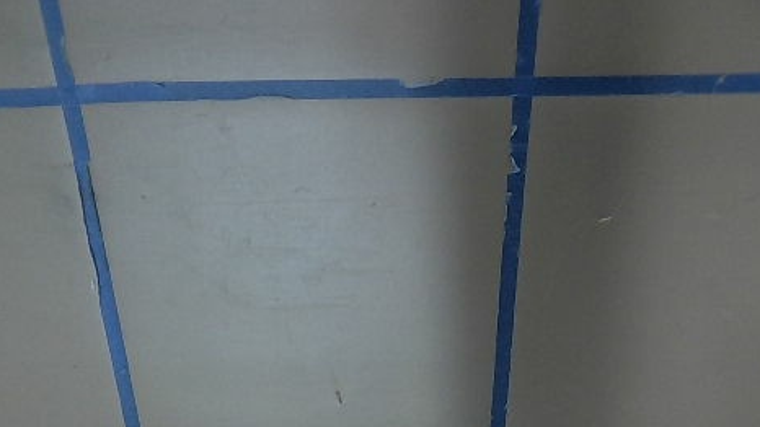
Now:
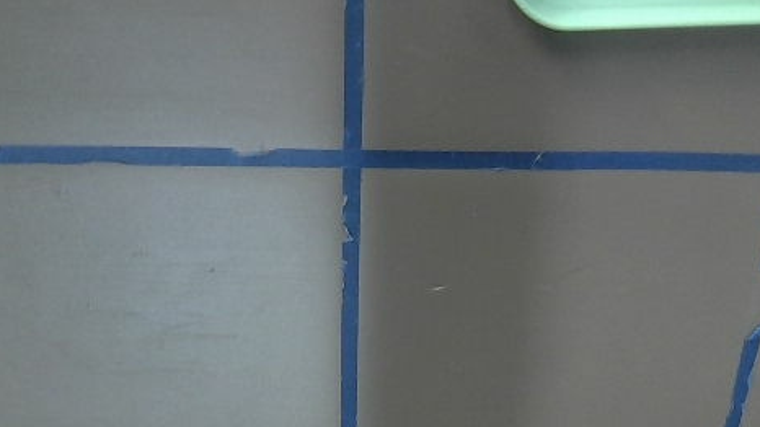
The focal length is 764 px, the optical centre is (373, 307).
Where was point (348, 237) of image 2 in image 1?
[514, 168]
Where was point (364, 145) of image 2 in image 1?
[536, 72]
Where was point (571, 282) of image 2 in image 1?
[744, 212]
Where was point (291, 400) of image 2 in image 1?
[446, 334]
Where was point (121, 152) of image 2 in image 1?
[286, 86]
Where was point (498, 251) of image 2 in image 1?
[669, 181]
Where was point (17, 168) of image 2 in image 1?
[181, 105]
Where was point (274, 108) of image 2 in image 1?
[445, 35]
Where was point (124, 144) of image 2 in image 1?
[290, 77]
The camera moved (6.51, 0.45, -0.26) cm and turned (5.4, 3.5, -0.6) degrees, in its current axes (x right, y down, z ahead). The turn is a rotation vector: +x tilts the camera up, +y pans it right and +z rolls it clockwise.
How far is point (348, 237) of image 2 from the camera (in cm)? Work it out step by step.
Match in image 1: (514, 168)
Lens distortion: small
Without the rotation = (514, 168) rotated by (-5.4, -3.5, 0.6) degrees = (466, 244)
Parallax in x = 466 - 348 = 118 px
Pixels from centre = 466 - 373 = 93 px
Depth = (focal length * move right - pixels from centre * move ahead) / parallax = (764 * 6.51 - 93 * (-0.26)) / 118 = (4973.64 - (-24.18)) / 118 = 4997.82 / 118 = 42.4 cm
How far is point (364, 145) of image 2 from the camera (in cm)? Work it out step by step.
Match in image 1: (536, 72)
Lens distortion: small
Without the rotation = (536, 72) rotated by (-5.4, -3.5, 0.6) degrees = (486, 152)
Parallax in x = 486 - 364 = 122 px
Pixels from centre = 486 - 373 = 113 px
Depth = (focal length * move right - pixels from centre * move ahead) / parallax = (764 * 6.51 - 113 * (-0.26)) / 122 = (4973.64 - (-29.38)) / 122 = 5003.02 / 122 = 41.0 cm
